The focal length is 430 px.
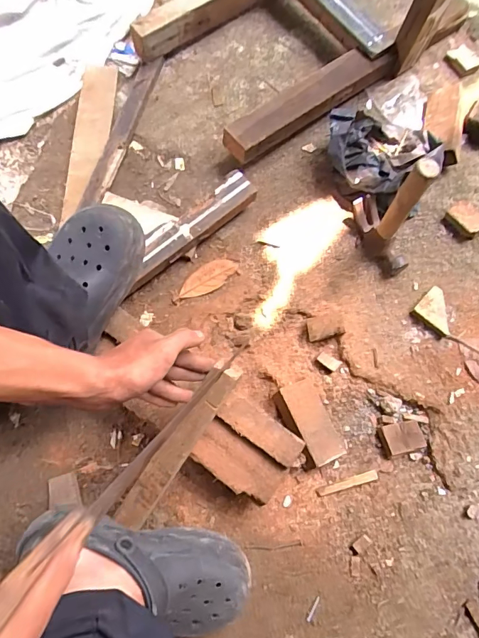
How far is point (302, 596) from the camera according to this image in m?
0.561

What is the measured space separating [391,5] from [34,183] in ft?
2.720

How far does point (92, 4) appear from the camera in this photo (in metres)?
0.817

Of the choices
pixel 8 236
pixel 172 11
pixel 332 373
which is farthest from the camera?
pixel 172 11

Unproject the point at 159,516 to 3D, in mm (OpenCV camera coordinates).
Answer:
(-112, 276, 597)

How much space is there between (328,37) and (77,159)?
0.535 m

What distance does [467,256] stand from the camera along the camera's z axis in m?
0.701

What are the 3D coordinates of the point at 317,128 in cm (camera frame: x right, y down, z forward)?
(14.3, -35.0, 78.6)

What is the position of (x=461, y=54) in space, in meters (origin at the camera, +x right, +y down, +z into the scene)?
(0.426, -0.508, 0.821)

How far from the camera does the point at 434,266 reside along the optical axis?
698 millimetres

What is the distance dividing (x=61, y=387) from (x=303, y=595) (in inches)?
17.25

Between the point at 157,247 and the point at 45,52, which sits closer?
the point at 157,247

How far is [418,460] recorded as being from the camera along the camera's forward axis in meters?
0.614

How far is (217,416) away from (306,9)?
805 millimetres

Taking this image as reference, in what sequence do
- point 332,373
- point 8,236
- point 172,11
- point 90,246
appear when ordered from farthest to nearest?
point 172,11 → point 332,373 → point 90,246 → point 8,236

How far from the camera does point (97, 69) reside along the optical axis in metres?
0.807

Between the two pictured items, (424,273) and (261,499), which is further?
(424,273)

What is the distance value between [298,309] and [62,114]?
57.0 cm

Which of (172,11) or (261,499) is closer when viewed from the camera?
(261,499)

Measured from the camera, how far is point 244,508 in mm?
595

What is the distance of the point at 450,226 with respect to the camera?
71.0 centimetres

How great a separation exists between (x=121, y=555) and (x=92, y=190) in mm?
562

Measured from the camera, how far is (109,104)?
2.643 feet
